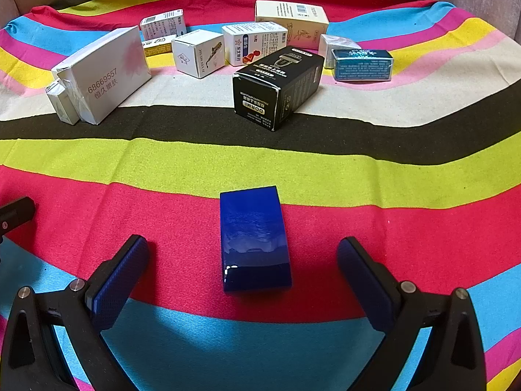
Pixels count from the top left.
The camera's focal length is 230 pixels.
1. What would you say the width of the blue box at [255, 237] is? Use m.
About 0.028 m.
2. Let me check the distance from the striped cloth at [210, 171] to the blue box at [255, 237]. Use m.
About 0.064 m.
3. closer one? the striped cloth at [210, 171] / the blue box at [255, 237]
The blue box.
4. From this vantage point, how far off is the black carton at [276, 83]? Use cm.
About 14.3 cm.
